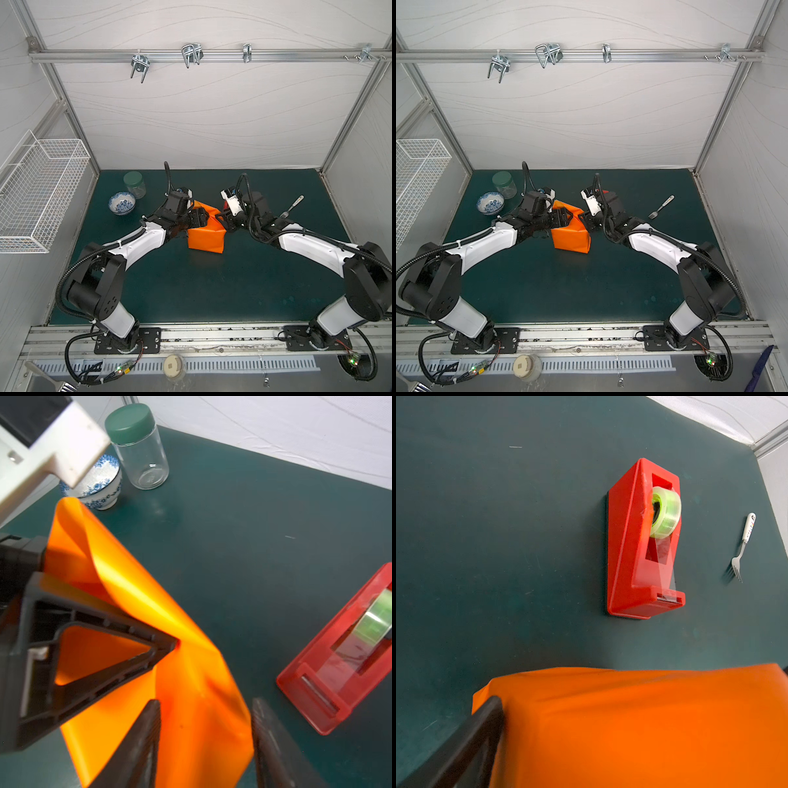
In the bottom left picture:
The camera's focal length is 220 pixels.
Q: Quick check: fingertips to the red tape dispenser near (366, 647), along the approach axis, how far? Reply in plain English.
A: The approach-axis offset between the TCP and the red tape dispenser near (366, 647) is 8.1 cm.
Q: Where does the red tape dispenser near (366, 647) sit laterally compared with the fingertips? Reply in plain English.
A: The side-to-side move that centers the gripper on the red tape dispenser near (366, 647) is 13.9 cm right.
